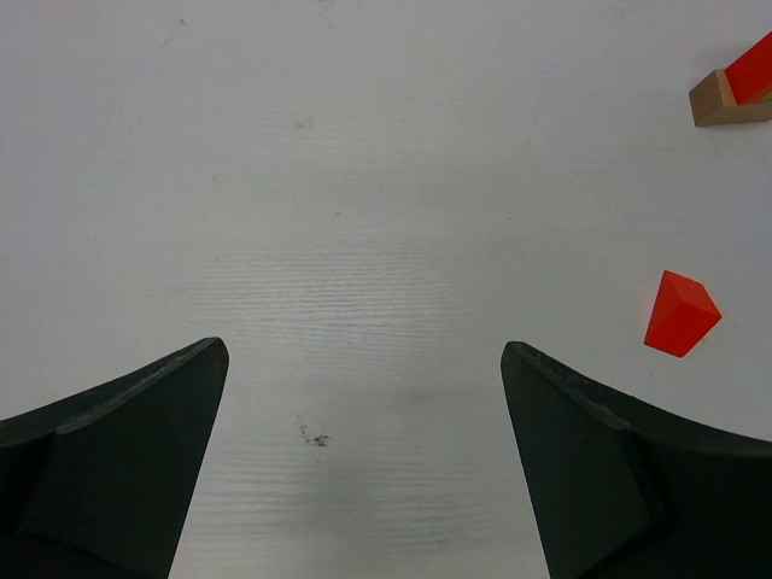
> How far must the arm move sideways so the gripper is aligned with the red block near [684, 314]?
[1] 0.17 m to the right
[2] 0.17 m to the left
[1]
> How much more must the gripper move forward for its fingers to be level with the red block near [684, 314]?
[1] 0.11 m
[2] 0.08 m
[3] 0.15 m
[4] 0.22 m
[2]
